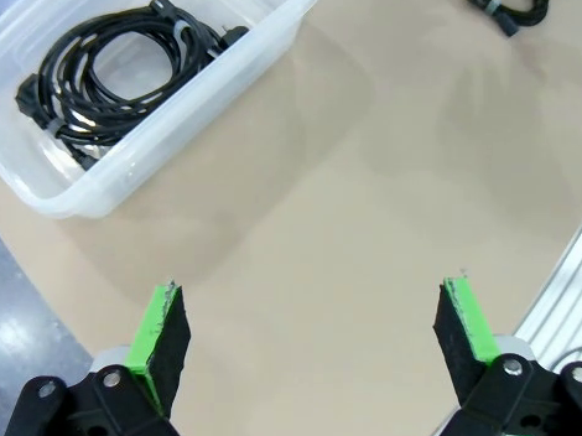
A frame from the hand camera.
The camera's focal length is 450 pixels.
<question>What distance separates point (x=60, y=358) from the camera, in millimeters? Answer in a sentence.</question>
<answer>Point (x=60, y=358) sits 1222 millimeters from the camera.</answer>
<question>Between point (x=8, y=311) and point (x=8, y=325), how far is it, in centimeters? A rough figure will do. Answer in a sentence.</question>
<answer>Going straight from point (x=8, y=325) to point (x=8, y=311) covers 4 centimeters.</answer>
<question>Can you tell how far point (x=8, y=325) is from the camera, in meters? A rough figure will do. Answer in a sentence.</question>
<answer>Point (x=8, y=325) lies at roughly 1.23 meters from the camera.</answer>
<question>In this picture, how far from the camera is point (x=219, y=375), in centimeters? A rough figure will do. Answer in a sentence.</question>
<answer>Seen from the camera, point (x=219, y=375) lies at a depth of 39 centimeters.</answer>
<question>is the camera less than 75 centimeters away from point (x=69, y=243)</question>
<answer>yes</answer>
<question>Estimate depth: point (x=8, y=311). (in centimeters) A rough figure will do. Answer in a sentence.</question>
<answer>In this image, the depth of point (x=8, y=311) is roughly 124 centimeters.</answer>
